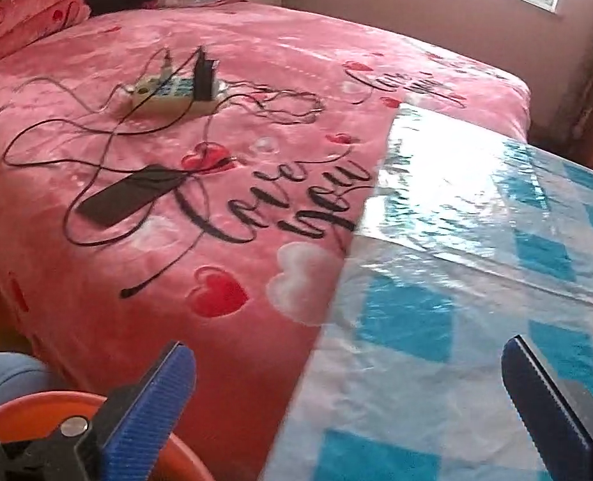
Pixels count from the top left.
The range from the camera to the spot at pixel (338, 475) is 14.8 cm.
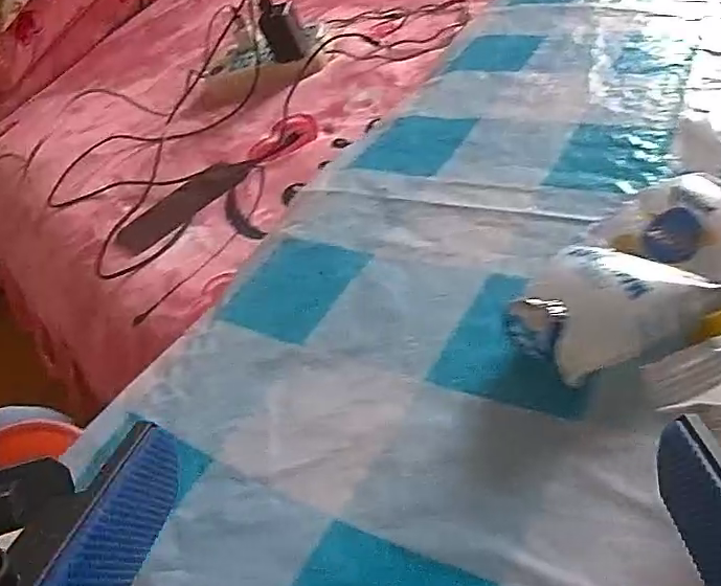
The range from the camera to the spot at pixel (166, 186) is 65.3 cm.
